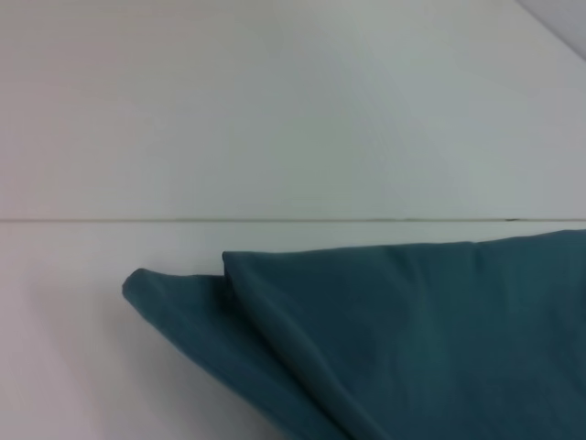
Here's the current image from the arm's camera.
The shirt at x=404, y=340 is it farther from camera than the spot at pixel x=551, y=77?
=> Nope.
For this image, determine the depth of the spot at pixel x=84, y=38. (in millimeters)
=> Approximately 434 mm.
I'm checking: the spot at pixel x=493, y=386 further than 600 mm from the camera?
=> Nope.
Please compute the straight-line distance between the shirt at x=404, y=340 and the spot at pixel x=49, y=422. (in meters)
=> Approximately 0.192 m.
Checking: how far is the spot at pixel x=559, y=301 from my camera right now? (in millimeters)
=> Approximately 411 mm.
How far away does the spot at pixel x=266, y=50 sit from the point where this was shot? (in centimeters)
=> Approximately 53.1 cm.
